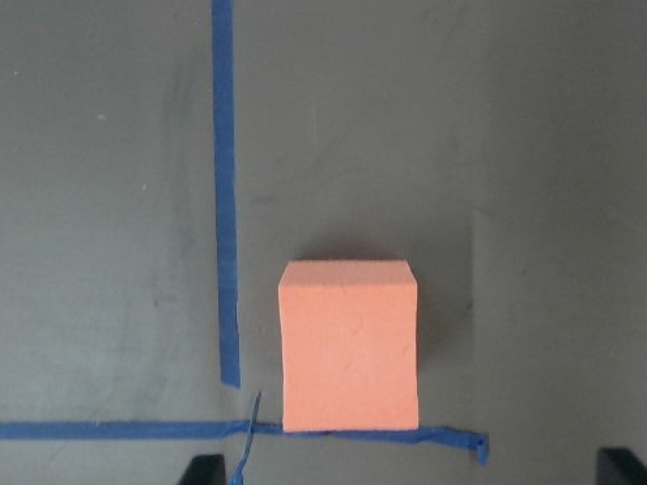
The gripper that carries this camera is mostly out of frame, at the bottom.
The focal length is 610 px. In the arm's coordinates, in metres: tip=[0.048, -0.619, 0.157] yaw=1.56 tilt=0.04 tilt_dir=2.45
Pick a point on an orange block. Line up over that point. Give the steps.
Orange block: pixel (349, 310)
Spot straight below the gripper: (387, 370)
Error right in the picture ≈ -0.015 m
Error up in the picture ≈ 0.026 m
Picture right, in the arm's axes = (cos(yaw), sin(yaw)) = (cos(1.56), sin(1.56)) = (0.011, 1.000)
Picture up, in the arm's axes = (-sin(yaw), cos(yaw)) = (-1.000, 0.011)
Move = error right * picture right + error up * picture up = -0.015 * (0.011, 1.000) + 0.026 * (-1.000, 0.011) = (-0.026, -0.015) m
New position = tip + move = (0.048, -0.619) + (-0.026, -0.015) = (0.022, -0.634) m
Distance to move = sqrt((-0.026)^2 + (-0.015)^2) = 0.030 m
Lined up already (within 0.02 m)? 0.030 >= 0.02, so no
